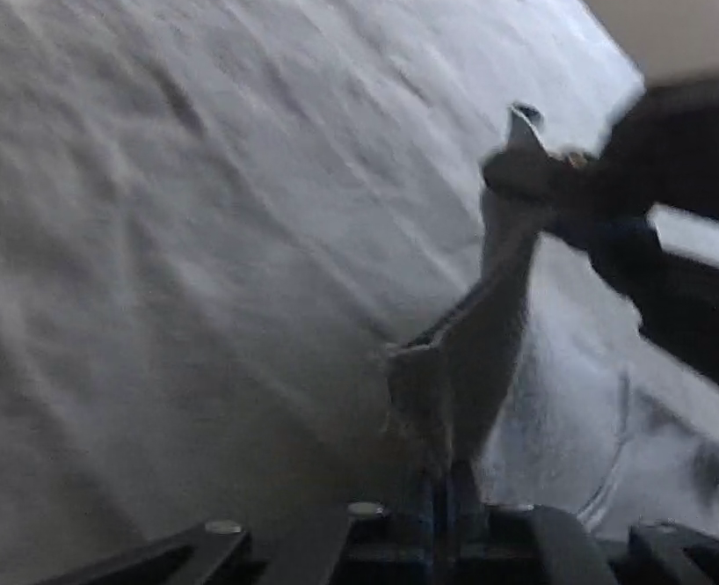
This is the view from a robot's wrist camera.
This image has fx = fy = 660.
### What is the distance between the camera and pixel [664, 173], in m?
0.160 metres or so.

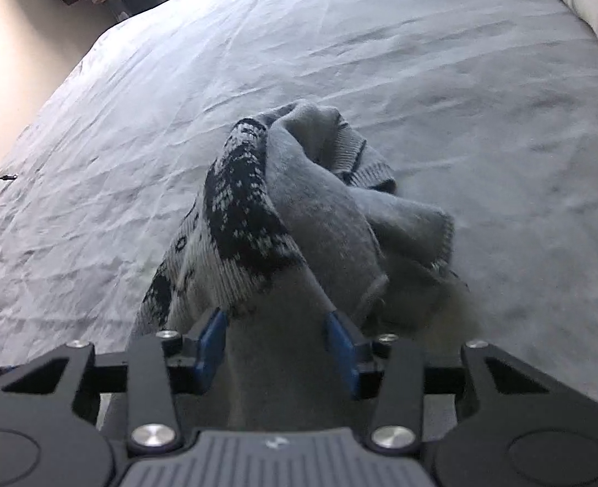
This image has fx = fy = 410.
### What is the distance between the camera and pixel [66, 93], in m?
1.134 metres or so.

